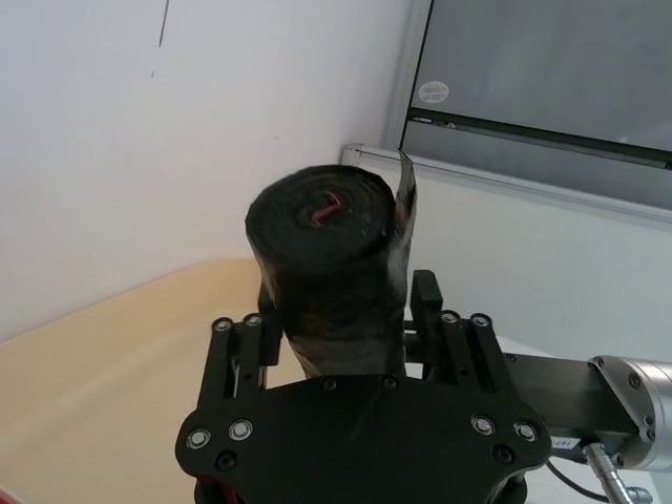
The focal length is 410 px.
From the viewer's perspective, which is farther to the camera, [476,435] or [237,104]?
[237,104]

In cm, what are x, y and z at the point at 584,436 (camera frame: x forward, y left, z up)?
(18.9, -11.5, -8.4)

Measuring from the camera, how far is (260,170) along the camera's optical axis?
0.589 m

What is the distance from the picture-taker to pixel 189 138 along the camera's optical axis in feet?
1.431

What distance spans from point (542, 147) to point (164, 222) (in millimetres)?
1049

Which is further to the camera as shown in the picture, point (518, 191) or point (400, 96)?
point (400, 96)

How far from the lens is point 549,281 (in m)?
0.860

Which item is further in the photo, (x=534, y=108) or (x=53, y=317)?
(x=534, y=108)

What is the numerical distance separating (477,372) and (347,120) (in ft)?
2.522

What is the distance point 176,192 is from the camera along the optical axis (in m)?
0.450

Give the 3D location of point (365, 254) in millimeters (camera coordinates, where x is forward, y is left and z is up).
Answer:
(127, -9, 0)

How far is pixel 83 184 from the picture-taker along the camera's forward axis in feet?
1.123

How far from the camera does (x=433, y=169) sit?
0.847m

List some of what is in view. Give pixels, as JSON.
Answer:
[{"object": "bag", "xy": [327, 253]}]

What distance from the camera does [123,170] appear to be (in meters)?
0.377

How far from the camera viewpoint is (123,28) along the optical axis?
1.066 feet

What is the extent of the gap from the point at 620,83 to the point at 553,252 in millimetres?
553

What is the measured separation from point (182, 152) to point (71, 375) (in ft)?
0.780
